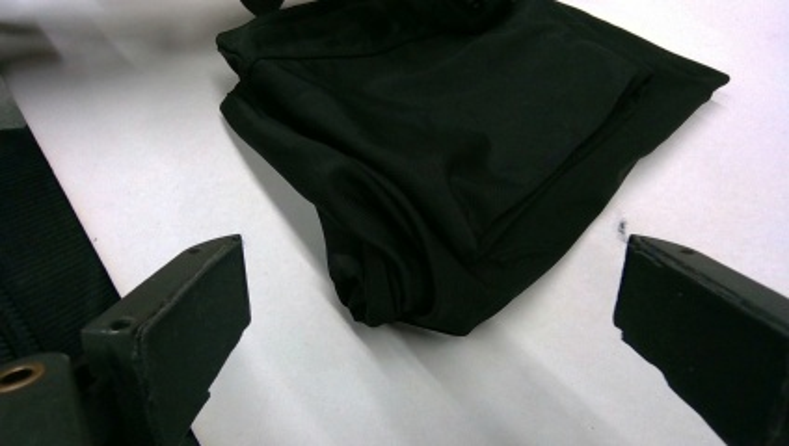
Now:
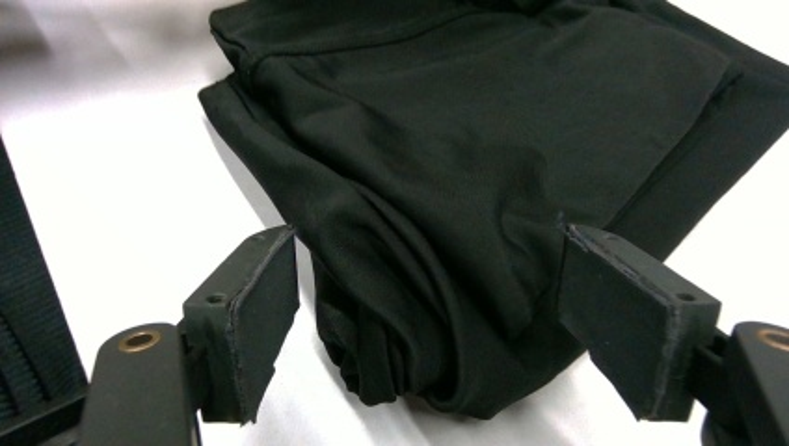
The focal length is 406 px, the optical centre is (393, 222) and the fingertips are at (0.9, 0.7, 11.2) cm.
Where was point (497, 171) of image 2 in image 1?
[450, 149]
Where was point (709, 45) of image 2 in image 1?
[621, 56]
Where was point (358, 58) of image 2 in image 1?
[336, 64]
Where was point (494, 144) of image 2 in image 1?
[447, 131]
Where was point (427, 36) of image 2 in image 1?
[392, 52]
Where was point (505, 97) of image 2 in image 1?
[456, 96]
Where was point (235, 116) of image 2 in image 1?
[246, 115]
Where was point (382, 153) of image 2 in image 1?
[362, 130]
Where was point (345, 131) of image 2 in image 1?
[331, 114]
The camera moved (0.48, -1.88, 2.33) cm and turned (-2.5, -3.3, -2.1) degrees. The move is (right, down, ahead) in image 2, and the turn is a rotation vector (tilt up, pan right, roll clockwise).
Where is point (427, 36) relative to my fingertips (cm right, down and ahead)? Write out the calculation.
Match in image 1: (392, 52)
Lens distortion: small
Corrected for the turn = (392, 52) rotated by (2.5, 3.3, 2.1) degrees = (422, 31)
Shift in x = 422 − 427 = -5 px, too small to triangulate
Depth by eye ≈ 17.9 cm
Right of the camera = (x − centre x) × depth ÷ focal length = (427 − 393) × 17.9 ÷ 406 = 1.5 cm
Down from the camera = (y − centre y) × depth ÷ focal length = (36 − 222) × 17.9 ÷ 406 = -8.2 cm
From the fingertips = (right, down, depth) − fingertips = (1.5, -8.2, 17.9) − (0.9, 0.7, 11.2) = (0.6, -8.9, 6.7) cm
Between the fingers? no
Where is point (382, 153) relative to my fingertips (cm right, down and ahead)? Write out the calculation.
Match in image 1: (362, 130)
Lens distortion: small
Corrected for the turn = (362, 130) rotated by (2.5, 3.3, 2.1) degrees = (389, 111)
Shift in y = 111 − 153 = -42 px
Pixels from centre = 111 − 222 = -111 px
Depth = (focal length × move down − pixels from centre × move ahead) ÷ shift = (406 × (-1.88) − (-111) × 2.33) ÷ (-42) = (-763.28 − (-258.63)) ÷ (-42) = -504.65 ÷ (-42) = 12.0 cm
Right of the camera = (x − centre x) × depth ÷ focal length = (382 − 393) × 12.0 ÷ 406 = -0.3 cm
Down from the camera = (y − centre y) × depth ÷ focal length = (153 − 222) × 12.0 ÷ 406 = -2.0 cm
From the fingertips = (right, down, depth) − fingertips = (-0.3, -2.0, 12.0) − (0.9, 0.7, 11.2) = (-1.2, -2.7, 0.8) cm
Between the fingers? no
